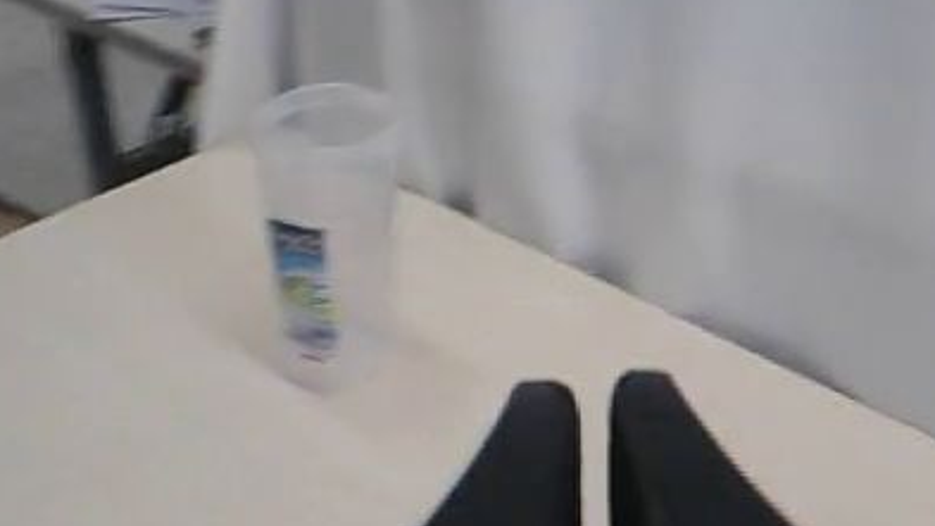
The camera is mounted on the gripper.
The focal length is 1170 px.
Looking at the picture, what's the actual width of the cup? Roughly is fine. Write numbers in words. -> Seven centimetres.
Measure longest side of the cup. Roughly is fine. Write numbers in words. -> Nineteen centimetres.
